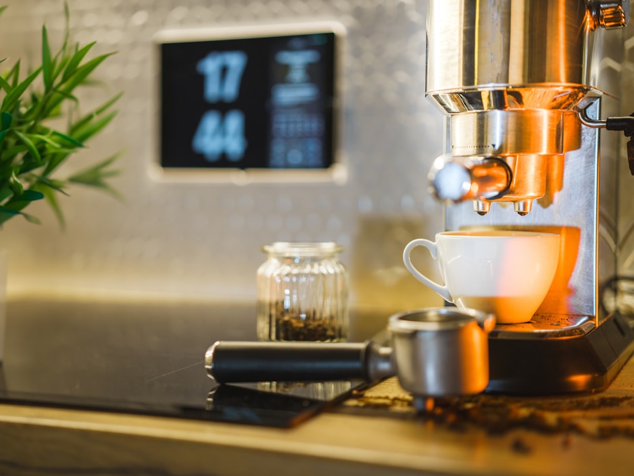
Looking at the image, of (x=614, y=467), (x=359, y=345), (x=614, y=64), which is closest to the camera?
(x=614, y=467)

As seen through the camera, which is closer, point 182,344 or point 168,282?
point 182,344

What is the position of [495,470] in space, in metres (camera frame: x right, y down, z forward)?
(0.12, 0.16, 0.48)

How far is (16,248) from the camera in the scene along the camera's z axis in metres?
1.51

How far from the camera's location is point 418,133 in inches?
48.0

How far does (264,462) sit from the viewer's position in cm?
53

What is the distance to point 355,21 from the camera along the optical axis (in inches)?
48.9

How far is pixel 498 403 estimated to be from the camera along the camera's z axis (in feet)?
2.12

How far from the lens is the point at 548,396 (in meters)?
0.67

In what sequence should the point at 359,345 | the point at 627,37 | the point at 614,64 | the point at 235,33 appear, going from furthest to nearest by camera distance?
the point at 235,33, the point at 627,37, the point at 614,64, the point at 359,345

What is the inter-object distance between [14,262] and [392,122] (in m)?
0.86

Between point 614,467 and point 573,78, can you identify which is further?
point 573,78

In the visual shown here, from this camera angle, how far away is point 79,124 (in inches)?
39.3

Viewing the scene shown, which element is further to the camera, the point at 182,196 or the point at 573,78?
the point at 182,196

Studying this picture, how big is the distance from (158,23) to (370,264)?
628 millimetres

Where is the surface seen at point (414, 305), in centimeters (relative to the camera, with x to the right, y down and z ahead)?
(17, 12, 123)

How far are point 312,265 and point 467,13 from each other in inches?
15.9

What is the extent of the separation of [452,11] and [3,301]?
0.60m

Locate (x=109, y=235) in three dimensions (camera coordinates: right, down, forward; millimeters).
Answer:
(-422, -5, 1438)

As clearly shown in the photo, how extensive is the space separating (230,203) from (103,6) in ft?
1.60

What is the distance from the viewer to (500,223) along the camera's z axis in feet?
2.65

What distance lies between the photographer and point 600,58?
77cm

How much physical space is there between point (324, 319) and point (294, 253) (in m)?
0.10
